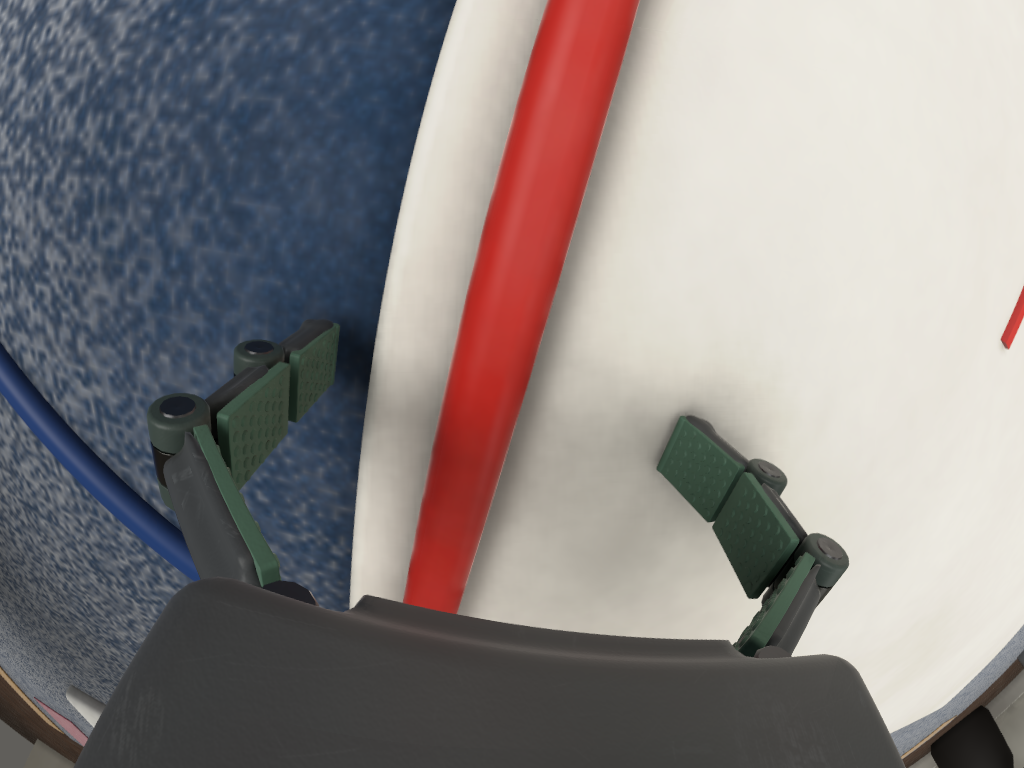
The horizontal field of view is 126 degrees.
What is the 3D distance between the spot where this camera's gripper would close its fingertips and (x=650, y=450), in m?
0.056

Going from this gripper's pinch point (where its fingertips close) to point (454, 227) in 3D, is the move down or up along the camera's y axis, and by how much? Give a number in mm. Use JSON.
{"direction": "up", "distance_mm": 53}

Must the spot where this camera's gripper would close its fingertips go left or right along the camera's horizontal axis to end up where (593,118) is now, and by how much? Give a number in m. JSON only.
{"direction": "right", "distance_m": 0.019}

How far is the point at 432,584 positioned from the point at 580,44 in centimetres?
18.7

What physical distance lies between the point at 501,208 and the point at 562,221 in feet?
0.054

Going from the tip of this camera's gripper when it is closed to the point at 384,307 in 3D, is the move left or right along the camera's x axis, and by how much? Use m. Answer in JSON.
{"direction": "left", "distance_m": 0.044}

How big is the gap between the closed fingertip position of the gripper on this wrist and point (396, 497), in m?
0.062

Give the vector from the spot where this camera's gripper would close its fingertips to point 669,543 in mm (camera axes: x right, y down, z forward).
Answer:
(70, 67, 24)

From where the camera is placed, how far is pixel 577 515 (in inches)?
7.24

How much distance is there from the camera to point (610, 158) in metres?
0.128

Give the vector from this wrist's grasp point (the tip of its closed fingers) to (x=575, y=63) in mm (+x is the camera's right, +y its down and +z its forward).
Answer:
(14, -86, -73)

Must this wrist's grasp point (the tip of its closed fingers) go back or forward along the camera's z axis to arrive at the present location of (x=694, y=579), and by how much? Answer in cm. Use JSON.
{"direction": "forward", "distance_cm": 3.7}

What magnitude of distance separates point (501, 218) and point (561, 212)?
0.052 feet

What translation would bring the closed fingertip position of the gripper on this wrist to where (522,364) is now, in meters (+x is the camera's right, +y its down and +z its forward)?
(0.001, -0.011, -0.037)

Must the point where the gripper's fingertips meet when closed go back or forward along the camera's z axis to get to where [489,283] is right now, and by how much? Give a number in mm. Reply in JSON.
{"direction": "back", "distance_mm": 47}

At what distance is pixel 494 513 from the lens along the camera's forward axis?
0.596 feet

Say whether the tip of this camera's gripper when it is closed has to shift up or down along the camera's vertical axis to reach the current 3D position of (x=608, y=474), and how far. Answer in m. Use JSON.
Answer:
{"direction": "down", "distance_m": 0.030}

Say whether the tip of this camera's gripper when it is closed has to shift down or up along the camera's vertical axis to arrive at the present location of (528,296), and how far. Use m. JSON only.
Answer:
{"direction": "up", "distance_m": 0.029}

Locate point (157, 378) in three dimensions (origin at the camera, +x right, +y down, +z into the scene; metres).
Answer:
(-0.170, -0.003, 0.178)

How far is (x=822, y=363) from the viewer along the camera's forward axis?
0.160 metres
